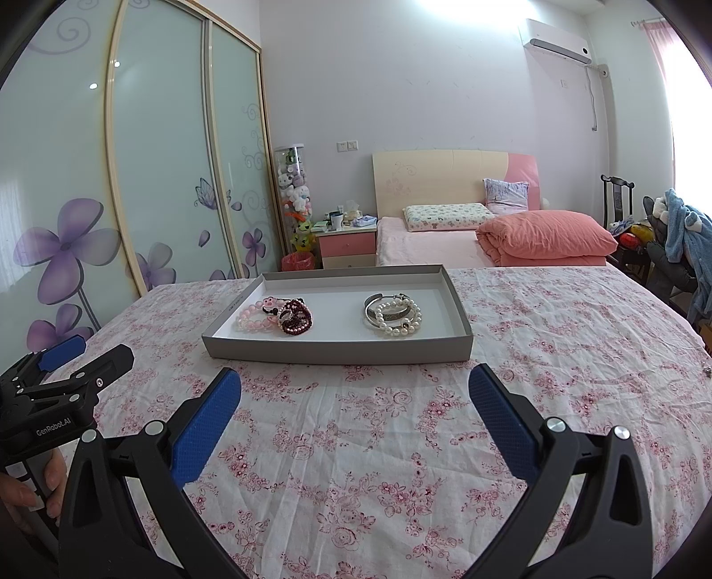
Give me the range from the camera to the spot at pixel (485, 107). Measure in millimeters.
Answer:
1786mm
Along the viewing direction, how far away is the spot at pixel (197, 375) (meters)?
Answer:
0.294m
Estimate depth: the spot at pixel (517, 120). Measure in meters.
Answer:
1.778m
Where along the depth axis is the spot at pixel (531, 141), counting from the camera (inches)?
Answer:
72.4in
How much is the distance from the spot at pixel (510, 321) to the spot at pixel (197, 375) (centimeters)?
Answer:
41.5cm
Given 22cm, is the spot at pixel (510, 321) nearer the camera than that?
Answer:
No
